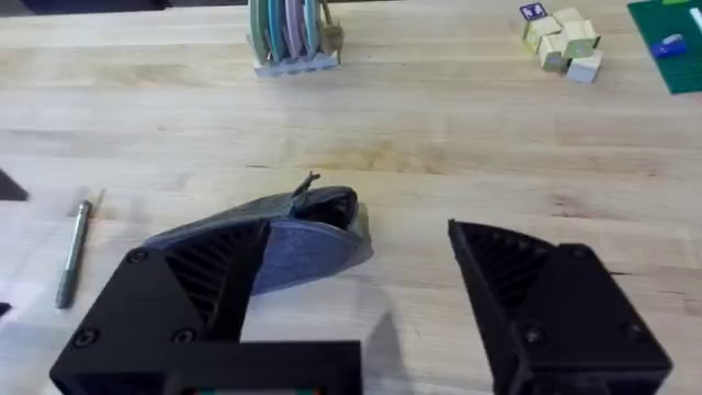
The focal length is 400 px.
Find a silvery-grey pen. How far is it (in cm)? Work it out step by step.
Location: (69, 279)
Endpoints: (62, 308), (88, 202)
Size in the image = sqrt((88 - 62)**2 + (308 - 202)**2) = 109 px
Actual size ~ 14.0 cm
Distance from the camera = focal length * actual size / size in the image = 400 * 14.0 / 109 = 51.4 cm
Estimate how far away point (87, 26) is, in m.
0.743
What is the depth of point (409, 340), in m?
0.394
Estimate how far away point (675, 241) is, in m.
0.396
